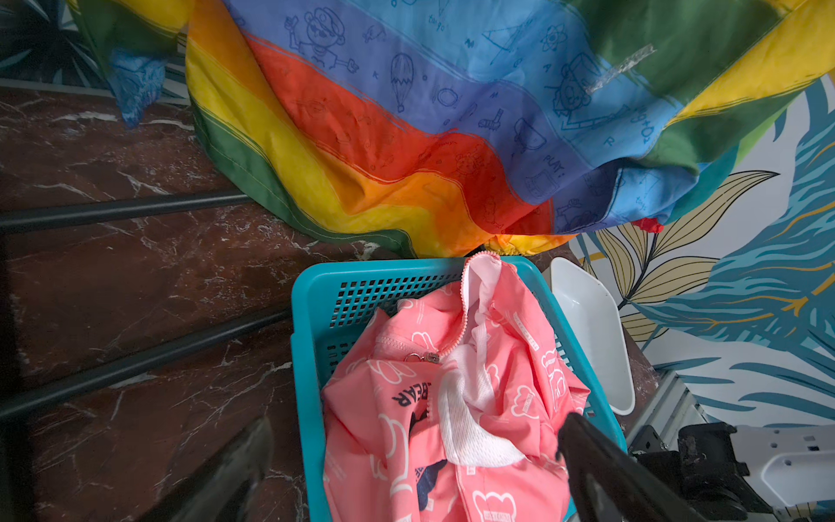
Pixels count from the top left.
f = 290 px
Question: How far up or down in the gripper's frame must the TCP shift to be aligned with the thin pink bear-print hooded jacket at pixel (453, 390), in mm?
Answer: It's 82 mm down.

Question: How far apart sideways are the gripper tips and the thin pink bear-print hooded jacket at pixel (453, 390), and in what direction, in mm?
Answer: Just about 26 mm right.

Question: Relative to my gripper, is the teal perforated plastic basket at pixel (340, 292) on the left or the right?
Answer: That's left.

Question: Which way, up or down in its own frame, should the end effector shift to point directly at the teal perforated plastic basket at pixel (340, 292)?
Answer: Go down.

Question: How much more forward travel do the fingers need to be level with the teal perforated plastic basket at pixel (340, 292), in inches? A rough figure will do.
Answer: About 8 in, forward only.

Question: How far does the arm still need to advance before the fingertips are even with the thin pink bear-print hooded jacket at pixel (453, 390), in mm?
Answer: 83 mm or so.

